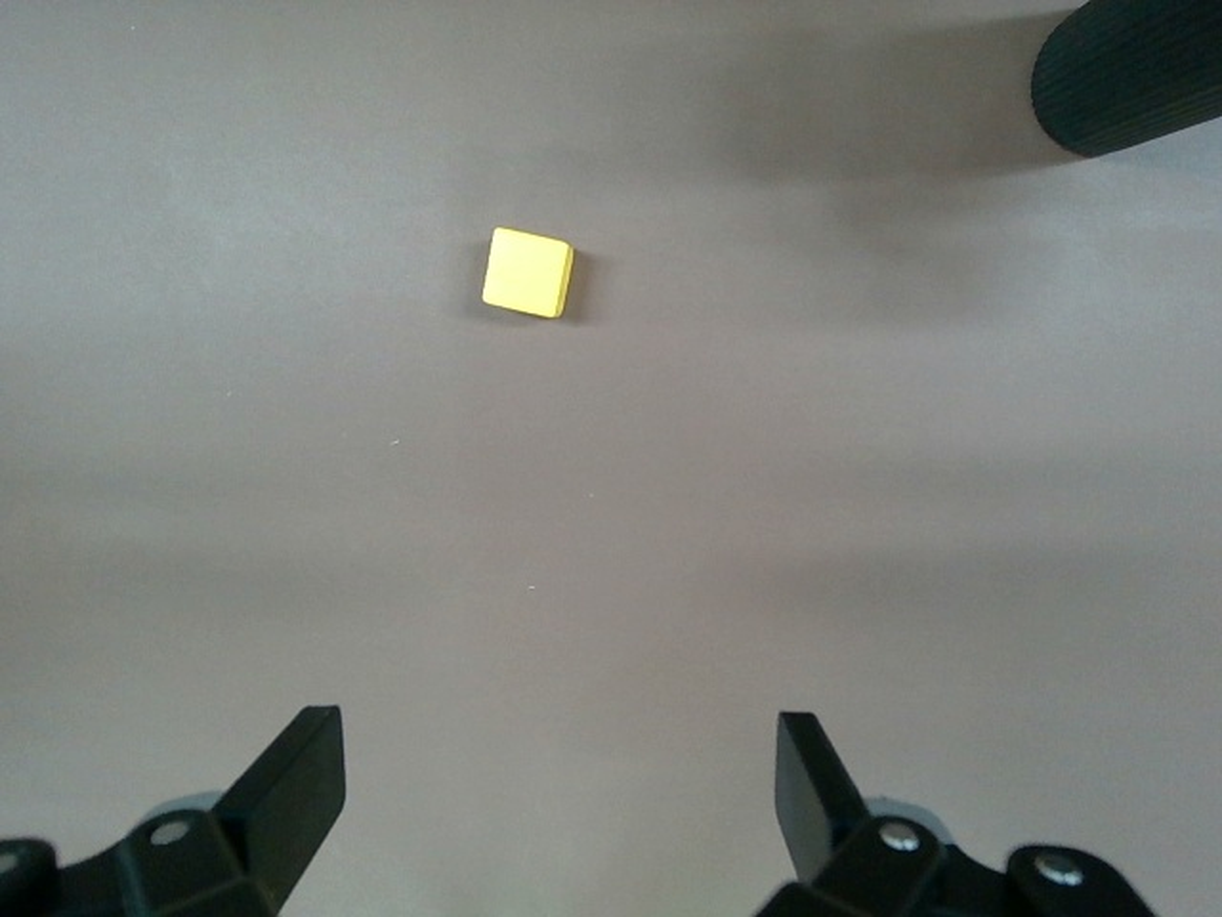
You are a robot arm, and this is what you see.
Q1. From this photo, how wide is the yellow block seen at 527,266?
[A] 3.4 cm [B] 5.3 cm [C] 8.2 cm
A1. B

Q2. Give an estimate of the distance between the black cylinder seen at 1127,75 and the yellow block seen at 527,266.
[A] 83.0 cm [B] 125.9 cm [C] 54.7 cm [D] 36.1 cm
A2. D

Q3. Please tell me the depth of the black cylinder seen at 1127,75 as seen from the camera.
[A] 81.3 cm [B] 326.9 cm [C] 163.0 cm [D] 40.5 cm
A3. D

